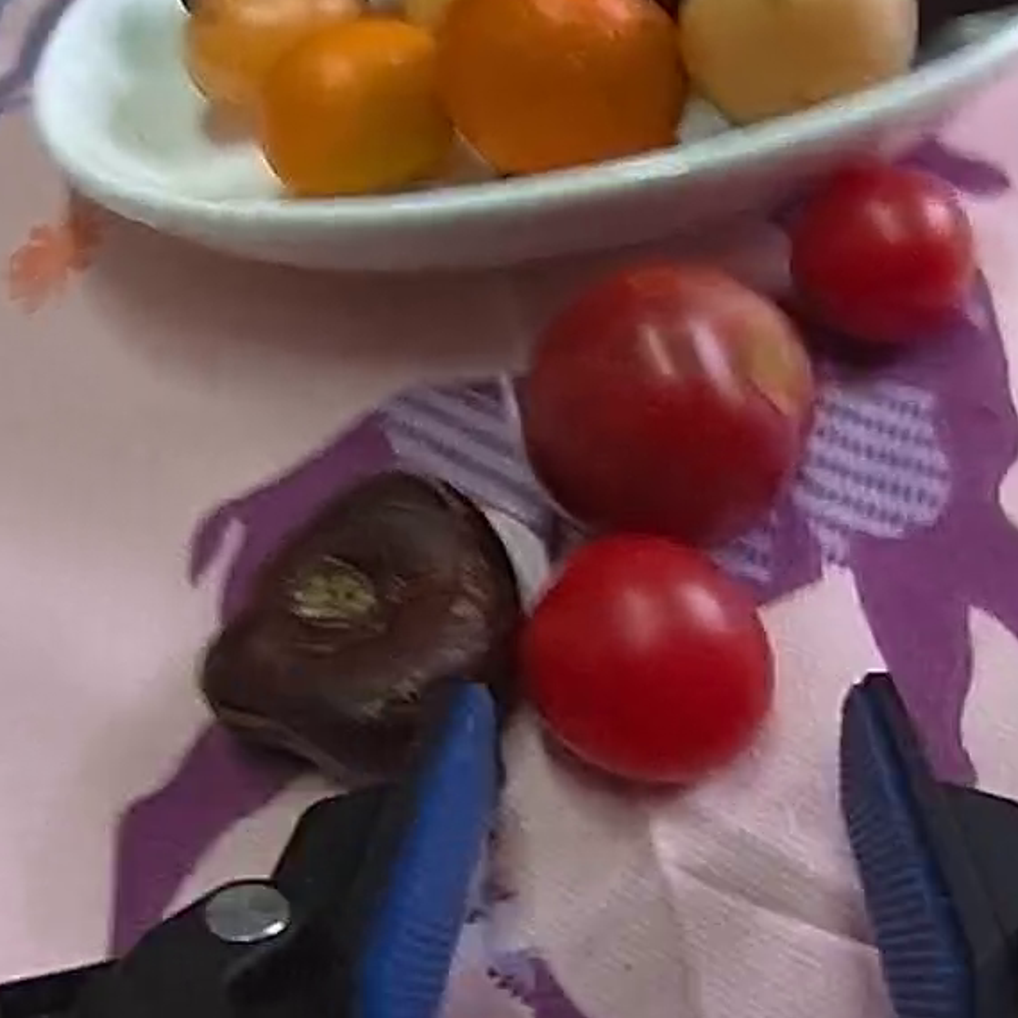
**Which way could the dark brown fruit at (362, 623) slide in the image and risk hitting the small red tomato at (648, 659), left or right?
A) right B) left**
A

**Which side of the red apple would I tap, left or right as seen in the image, to move it farther from the dark brown fruit at (362, 623)?
A) right B) left**
B

**Pushing the red apple from its right side in the image, would it travel toward the middle or the edge of the photo?
A) the middle B) the edge**
A

**If the photo were a map with north at the top, would the small red tomato at (648, 659) be north of the red apple?
A) no B) yes**
A

